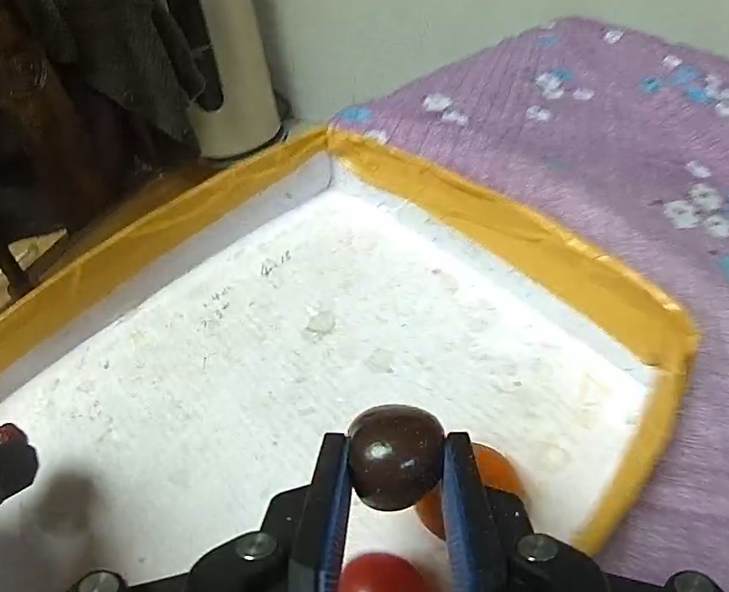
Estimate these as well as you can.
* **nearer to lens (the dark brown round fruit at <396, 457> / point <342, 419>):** dark brown round fruit at <396, 457>
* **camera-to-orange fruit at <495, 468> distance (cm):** 14
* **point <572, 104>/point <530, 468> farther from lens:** point <572, 104>
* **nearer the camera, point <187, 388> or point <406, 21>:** point <187, 388>
